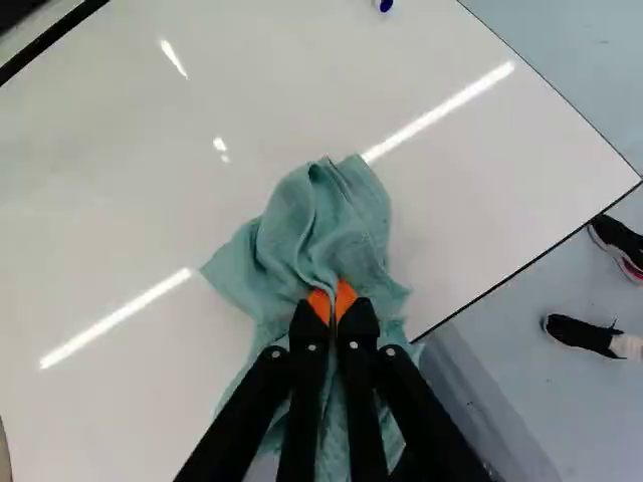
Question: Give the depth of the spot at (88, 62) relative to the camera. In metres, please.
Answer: 0.309

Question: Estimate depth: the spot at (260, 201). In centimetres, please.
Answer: 24.4

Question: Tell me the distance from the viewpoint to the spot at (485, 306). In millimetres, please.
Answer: 921

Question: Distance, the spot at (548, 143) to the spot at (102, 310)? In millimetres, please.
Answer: 466

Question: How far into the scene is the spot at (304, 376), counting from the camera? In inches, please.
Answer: 4.4

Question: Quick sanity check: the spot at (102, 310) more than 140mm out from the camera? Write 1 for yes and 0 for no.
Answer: 1

